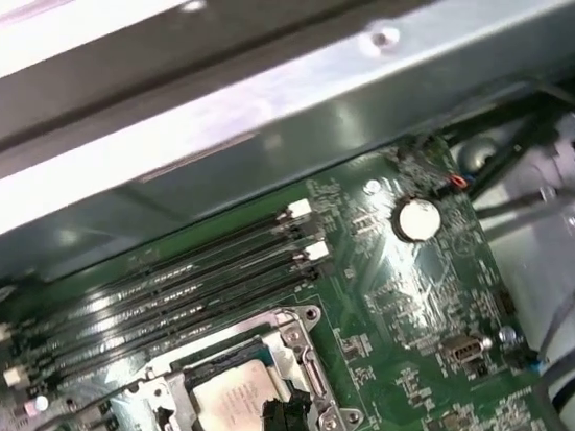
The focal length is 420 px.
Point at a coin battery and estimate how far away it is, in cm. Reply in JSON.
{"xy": [416, 219], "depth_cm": 20.3}
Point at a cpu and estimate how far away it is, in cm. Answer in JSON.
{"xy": [231, 401], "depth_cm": 19.8}
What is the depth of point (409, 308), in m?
0.21
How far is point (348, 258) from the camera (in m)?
0.21
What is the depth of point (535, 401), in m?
0.21
